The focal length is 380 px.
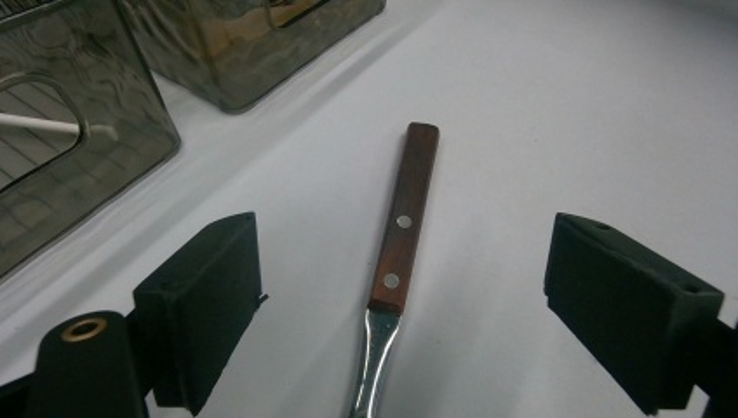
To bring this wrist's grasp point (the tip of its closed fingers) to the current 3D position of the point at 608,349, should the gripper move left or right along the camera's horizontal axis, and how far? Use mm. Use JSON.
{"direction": "right", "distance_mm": 39}

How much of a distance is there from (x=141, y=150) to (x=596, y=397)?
0.201m

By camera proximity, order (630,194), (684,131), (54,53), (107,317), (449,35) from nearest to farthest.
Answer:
(107,317), (54,53), (630,194), (684,131), (449,35)

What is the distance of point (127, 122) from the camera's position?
5.98 inches

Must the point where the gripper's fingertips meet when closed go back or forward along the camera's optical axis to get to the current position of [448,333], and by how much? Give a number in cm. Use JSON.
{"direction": "forward", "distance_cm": 2.5}

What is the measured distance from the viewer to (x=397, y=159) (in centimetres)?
18.6

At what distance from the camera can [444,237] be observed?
16.2 cm

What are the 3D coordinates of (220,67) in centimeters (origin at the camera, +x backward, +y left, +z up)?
(-17.6, 7.0, 6.6)

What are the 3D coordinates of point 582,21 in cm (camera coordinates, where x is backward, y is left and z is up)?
(-27.4, -15.6, 13.7)

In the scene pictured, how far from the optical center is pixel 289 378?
12.7 centimetres

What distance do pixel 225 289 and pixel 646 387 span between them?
8.2cm

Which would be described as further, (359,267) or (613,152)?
(613,152)

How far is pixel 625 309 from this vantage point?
72 millimetres

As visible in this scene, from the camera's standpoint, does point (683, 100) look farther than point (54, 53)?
Yes

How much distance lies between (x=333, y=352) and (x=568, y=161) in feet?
0.489

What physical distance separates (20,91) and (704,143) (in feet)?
0.998

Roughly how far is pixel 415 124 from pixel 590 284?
12.3cm

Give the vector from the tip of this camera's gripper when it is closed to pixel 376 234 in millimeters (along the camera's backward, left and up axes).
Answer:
(-47, 6, -3)

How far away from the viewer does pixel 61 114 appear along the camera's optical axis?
12.9 cm

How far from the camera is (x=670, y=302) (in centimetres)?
6.2

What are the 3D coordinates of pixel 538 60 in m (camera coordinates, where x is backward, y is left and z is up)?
(-0.243, -0.110, 0.096)

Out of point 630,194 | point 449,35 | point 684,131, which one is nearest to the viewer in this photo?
point 630,194

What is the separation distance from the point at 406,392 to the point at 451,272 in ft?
0.161

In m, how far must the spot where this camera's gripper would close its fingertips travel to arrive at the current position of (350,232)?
0.051

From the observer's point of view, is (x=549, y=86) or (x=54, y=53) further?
(x=549, y=86)

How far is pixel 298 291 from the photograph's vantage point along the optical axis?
0.144m

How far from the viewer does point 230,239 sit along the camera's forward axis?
81mm
